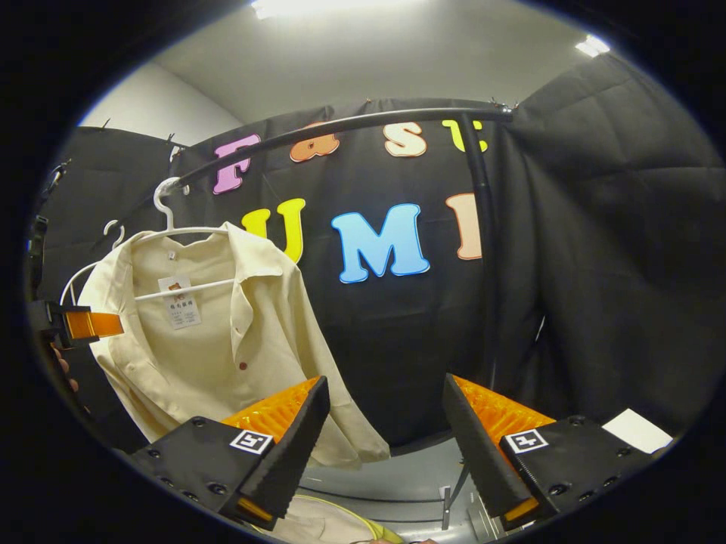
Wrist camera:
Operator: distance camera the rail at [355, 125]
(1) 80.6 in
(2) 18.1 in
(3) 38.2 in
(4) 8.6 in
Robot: (4)
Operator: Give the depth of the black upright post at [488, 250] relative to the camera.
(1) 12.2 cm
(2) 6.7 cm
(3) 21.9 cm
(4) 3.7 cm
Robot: (3)
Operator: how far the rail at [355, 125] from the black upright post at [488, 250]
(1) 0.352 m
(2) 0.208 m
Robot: (2)
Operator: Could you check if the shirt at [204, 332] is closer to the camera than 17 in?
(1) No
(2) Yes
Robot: (2)
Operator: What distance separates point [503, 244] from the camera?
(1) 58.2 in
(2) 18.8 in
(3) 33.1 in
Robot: (3)
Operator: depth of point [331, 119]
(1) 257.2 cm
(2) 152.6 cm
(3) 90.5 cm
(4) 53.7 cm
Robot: (3)
